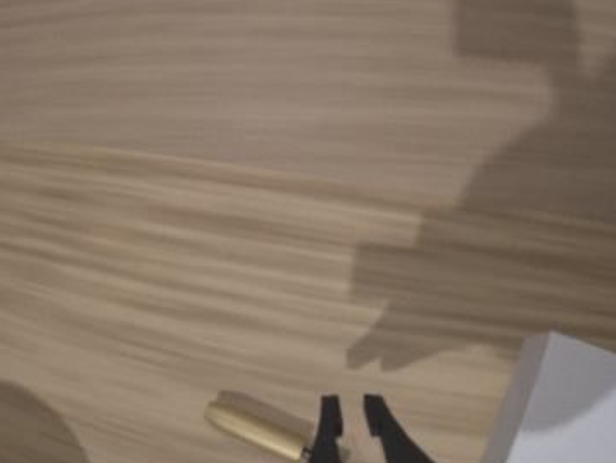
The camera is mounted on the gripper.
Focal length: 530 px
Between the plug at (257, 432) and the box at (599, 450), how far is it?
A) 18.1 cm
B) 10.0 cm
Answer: B
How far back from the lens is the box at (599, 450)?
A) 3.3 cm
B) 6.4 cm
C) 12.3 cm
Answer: C
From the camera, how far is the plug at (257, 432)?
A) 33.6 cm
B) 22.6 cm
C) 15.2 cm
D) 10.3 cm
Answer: C
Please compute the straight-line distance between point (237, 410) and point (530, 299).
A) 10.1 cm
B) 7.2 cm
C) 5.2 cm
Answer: A
